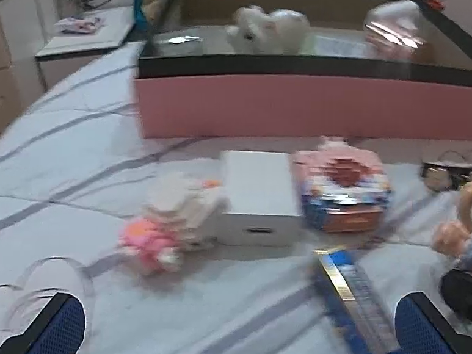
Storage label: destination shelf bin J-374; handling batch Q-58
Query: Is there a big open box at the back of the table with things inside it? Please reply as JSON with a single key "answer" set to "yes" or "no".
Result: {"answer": "yes"}
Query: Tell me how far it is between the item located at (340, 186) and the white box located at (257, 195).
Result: 4.2 cm
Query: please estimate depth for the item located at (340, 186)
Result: 18.4 cm
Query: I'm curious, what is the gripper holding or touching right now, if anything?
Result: Nothing
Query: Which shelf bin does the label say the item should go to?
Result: J-374
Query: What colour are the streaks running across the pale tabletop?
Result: Grey
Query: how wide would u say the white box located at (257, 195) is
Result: 3.5 cm
